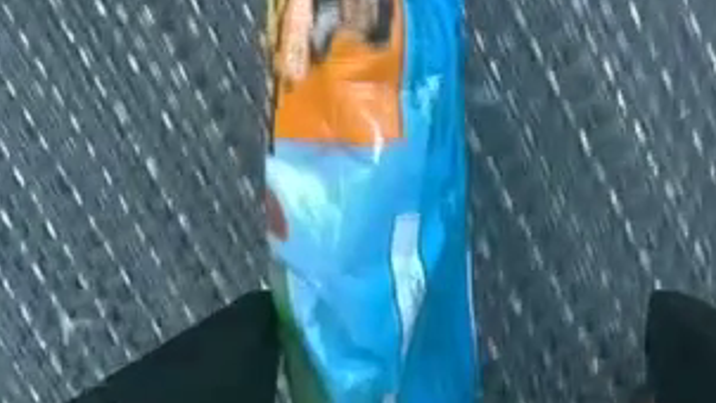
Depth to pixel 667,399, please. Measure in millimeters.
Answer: ~99 millimeters
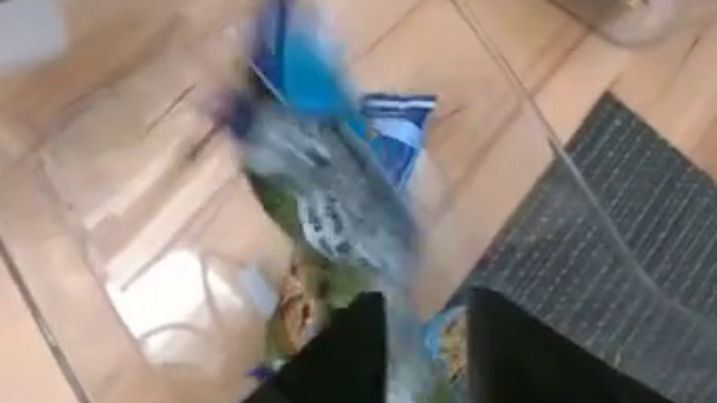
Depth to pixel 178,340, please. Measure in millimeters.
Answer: ~280 millimeters
